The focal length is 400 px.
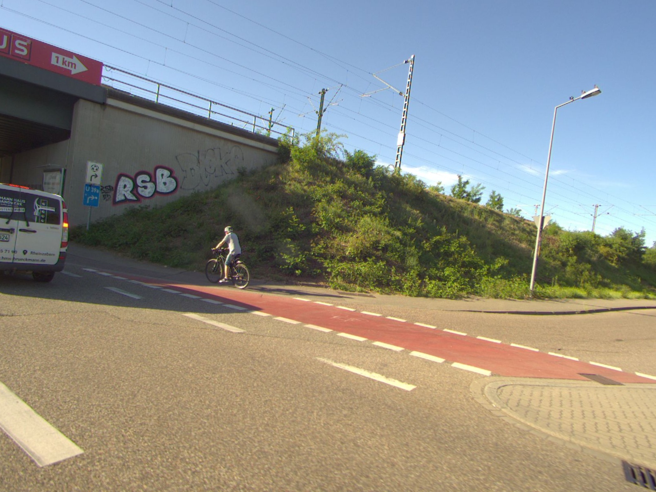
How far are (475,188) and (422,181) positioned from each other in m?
29.3

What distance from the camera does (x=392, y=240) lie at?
16948mm

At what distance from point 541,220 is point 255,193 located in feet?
42.2

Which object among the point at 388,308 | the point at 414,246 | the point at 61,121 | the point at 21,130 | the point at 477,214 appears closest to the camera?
the point at 388,308

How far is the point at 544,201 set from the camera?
17872mm

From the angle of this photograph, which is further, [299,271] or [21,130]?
[21,130]

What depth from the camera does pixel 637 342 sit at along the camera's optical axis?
10.5 metres

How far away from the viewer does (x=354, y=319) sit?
8.78 metres

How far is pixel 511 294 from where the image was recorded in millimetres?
17075

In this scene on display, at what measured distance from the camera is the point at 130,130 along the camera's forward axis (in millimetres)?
19281

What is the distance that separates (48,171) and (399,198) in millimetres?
18943

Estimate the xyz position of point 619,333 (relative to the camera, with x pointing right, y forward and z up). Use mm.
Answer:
(8591, 11701, -2487)

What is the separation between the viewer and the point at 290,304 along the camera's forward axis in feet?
31.5

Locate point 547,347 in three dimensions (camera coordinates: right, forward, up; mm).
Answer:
(4562, 8288, -2036)

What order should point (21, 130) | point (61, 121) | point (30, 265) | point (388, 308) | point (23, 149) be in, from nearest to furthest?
point (30, 265) → point (388, 308) → point (61, 121) → point (21, 130) → point (23, 149)

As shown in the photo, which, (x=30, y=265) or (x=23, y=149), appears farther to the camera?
(x=23, y=149)

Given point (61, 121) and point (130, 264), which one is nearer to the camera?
point (130, 264)

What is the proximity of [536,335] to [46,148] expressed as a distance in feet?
80.3

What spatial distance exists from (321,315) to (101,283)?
5.04 metres

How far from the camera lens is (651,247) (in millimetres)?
54608

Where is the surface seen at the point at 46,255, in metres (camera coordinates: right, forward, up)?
(-5.49, 8.00, -0.18)

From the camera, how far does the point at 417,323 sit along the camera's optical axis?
9.26 meters

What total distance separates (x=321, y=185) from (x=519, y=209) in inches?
1836
